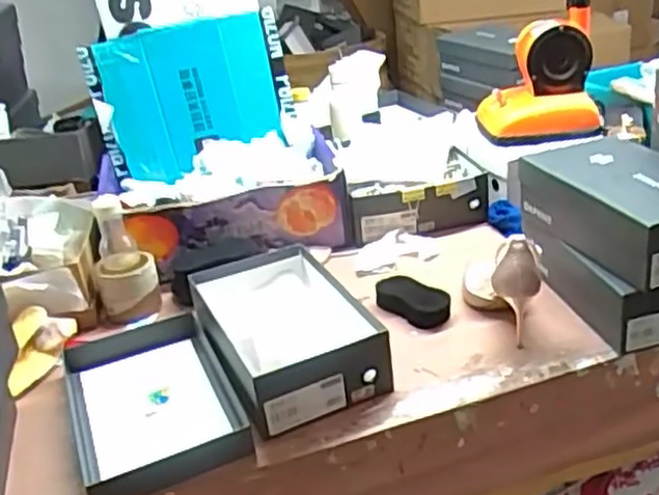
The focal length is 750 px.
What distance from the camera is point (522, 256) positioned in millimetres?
948

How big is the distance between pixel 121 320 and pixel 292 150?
437 mm

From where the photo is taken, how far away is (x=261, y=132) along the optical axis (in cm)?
138.6

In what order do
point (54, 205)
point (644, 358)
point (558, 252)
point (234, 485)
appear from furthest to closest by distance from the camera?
point (54, 205), point (558, 252), point (644, 358), point (234, 485)

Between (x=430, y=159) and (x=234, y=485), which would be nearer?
(x=234, y=485)

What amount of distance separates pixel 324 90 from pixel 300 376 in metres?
0.846

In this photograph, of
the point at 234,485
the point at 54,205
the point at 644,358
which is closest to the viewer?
the point at 234,485

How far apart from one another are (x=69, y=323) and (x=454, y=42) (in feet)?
3.881

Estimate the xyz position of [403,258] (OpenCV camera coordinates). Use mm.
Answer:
(125, 19, 1266)

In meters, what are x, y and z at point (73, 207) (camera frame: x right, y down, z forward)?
(-0.420, -0.067, 1.298)

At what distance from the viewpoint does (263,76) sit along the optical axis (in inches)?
54.61

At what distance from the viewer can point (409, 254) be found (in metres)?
1.264

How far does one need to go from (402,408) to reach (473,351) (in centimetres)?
15.9

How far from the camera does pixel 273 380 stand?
2.937 feet

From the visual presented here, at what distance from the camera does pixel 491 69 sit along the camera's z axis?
1862 mm

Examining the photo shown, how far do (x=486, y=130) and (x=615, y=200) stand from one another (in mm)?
438

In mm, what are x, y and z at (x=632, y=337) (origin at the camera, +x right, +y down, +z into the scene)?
(396, 118, 953)

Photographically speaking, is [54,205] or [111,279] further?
[54,205]

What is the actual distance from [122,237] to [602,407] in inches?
28.68

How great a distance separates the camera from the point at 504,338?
101.5cm

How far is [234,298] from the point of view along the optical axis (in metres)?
1.136

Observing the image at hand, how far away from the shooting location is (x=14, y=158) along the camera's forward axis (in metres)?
1.377

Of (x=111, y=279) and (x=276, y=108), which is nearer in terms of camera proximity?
(x=111, y=279)
